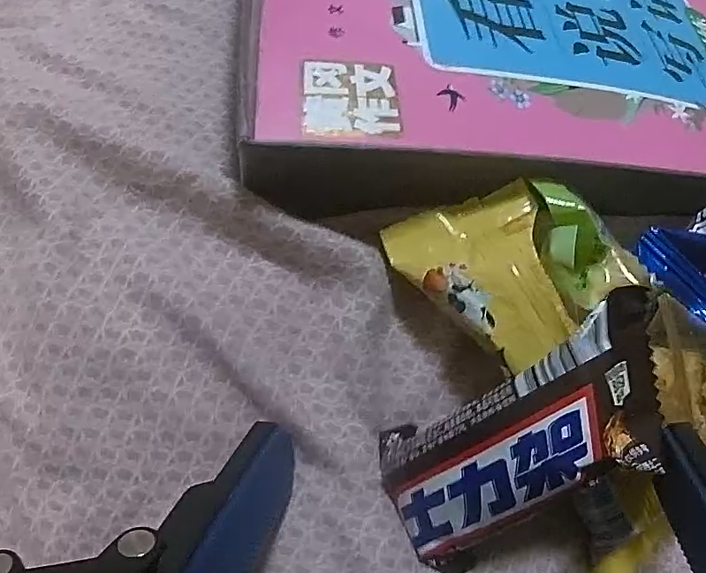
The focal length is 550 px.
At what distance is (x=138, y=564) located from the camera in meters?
0.071

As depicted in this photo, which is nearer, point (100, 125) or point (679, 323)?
point (679, 323)

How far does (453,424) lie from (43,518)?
0.100 metres

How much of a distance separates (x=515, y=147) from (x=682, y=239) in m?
0.069

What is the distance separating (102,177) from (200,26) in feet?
0.229

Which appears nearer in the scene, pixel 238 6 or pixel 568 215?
pixel 568 215

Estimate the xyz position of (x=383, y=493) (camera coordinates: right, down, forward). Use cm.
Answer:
(0.6, 4.8, 12.2)

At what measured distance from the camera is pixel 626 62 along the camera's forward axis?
0.197 metres

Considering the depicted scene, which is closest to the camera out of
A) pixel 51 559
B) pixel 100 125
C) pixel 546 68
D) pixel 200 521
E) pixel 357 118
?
pixel 200 521

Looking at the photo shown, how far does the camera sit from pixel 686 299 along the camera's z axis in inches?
4.47

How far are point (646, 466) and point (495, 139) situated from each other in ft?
0.380

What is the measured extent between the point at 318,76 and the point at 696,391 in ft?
0.463

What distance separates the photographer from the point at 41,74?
14.3cm

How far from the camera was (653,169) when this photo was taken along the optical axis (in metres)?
0.135

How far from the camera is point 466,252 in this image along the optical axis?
12.8 centimetres

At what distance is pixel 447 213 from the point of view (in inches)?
5.33

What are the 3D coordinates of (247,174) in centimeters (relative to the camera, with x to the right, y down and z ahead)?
(-2.6, -2.6, 12.6)

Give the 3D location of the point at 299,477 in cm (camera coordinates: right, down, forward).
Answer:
(-1.3, 4.3, 11.9)

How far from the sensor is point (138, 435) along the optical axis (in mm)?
113

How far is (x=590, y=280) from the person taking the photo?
13.0cm

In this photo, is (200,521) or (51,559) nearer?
(200,521)

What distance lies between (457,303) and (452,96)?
82mm

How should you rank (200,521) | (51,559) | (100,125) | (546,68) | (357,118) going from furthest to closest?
1. (546,68)
2. (357,118)
3. (100,125)
4. (51,559)
5. (200,521)
